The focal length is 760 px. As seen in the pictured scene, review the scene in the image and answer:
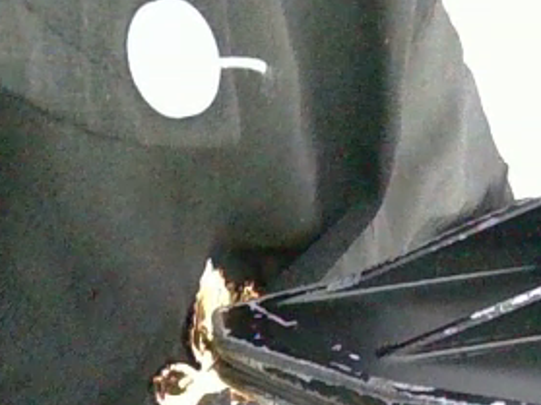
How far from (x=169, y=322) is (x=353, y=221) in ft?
0.179

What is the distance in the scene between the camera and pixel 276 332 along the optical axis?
5.76 inches

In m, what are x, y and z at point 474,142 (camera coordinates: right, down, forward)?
(0.091, -0.026, 0.348)

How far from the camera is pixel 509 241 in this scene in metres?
0.156

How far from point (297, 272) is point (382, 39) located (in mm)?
52

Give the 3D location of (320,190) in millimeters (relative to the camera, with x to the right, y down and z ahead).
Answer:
(11, -2, 164)

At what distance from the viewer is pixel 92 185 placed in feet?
0.348

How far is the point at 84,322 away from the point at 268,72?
0.163 feet

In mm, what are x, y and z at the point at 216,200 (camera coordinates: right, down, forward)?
(-10, 0, 140)

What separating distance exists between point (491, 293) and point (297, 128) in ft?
0.166

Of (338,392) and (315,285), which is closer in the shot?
(338,392)

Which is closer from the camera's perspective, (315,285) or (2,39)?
(2,39)

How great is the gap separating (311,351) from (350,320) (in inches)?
0.46

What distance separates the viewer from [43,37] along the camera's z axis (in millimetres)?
63

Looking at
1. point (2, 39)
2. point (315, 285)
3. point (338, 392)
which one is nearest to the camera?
point (2, 39)

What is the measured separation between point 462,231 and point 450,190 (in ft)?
0.514

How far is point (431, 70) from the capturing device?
0.273 meters

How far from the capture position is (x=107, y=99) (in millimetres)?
72

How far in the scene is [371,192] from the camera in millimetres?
173

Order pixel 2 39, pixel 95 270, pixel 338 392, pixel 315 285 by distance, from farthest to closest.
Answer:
1. pixel 315 285
2. pixel 338 392
3. pixel 95 270
4. pixel 2 39

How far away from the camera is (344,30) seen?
0.156 m

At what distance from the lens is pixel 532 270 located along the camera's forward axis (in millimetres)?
157
